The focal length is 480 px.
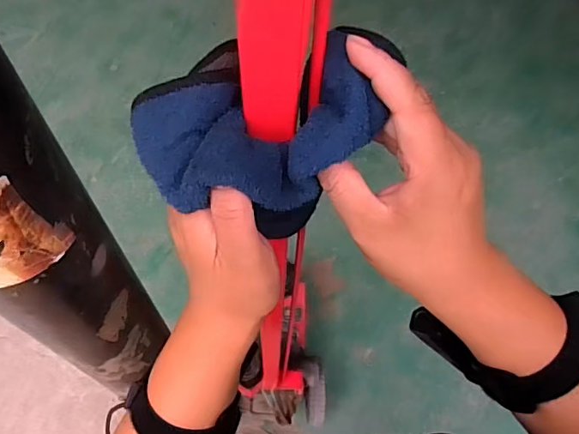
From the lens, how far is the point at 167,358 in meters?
0.300

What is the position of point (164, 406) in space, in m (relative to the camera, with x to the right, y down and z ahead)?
(-0.079, 0.119, 0.295)

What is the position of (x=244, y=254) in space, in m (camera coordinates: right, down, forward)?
(-0.024, 0.019, 0.245)

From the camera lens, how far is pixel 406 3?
7.306 ft

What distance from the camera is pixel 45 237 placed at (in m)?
0.291

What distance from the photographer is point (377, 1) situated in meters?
2.235

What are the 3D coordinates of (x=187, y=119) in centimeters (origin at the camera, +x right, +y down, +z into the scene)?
(-5.3, -5.1, 24.6)

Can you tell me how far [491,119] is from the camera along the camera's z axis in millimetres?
1884

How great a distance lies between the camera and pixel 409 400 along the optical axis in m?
1.322

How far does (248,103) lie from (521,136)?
176.2cm

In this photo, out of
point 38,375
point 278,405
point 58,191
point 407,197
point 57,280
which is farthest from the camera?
point 38,375

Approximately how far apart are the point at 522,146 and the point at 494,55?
1.362 feet

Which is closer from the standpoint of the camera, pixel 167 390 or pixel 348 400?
pixel 167 390

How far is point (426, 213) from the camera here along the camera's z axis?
24.3cm

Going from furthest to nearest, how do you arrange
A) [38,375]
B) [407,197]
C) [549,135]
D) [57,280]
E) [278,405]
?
[549,135], [38,375], [278,405], [57,280], [407,197]

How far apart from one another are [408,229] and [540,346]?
10.3 centimetres

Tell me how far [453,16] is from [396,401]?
1.654m

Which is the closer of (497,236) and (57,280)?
(57,280)

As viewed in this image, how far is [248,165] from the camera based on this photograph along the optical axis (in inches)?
9.28

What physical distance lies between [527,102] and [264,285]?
1830 millimetres

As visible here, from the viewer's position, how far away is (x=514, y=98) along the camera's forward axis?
1.838 m

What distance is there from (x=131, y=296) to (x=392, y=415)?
108.6cm
